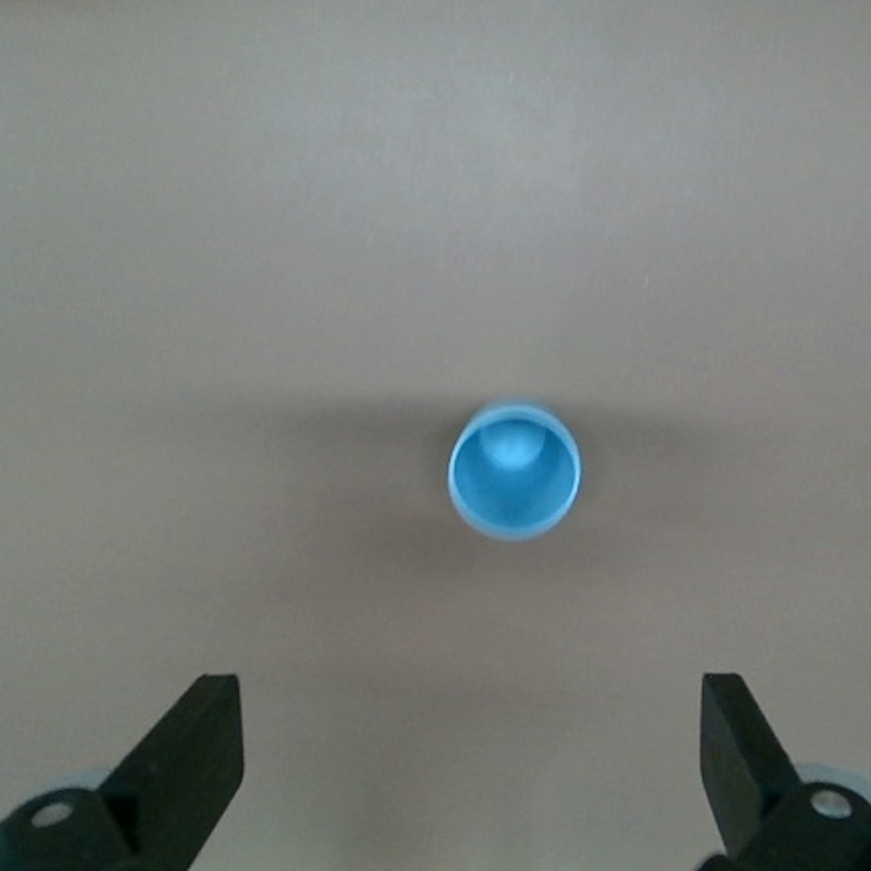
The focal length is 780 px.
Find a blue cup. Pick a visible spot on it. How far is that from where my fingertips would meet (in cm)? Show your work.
Where the fingertips would meet: at (474, 691), depth ~ 16.4 cm
Blue cup: at (513, 463), depth ~ 56.2 cm
Forward = object depth - fingertip depth = 56.2 - 16.4 = 39.8 cm
Right of the fingertips ~ 0.4 cm
Down from the fingertips ~ -1.4 cm
Total distance = sqrt(forward**2 + right**2 + down**2) = sqrt(39.8**2 + 0.4**2 + (-1.4)**2) = 39.8 cm
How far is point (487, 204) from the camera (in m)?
0.530
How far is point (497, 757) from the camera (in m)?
0.621
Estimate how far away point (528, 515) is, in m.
0.530
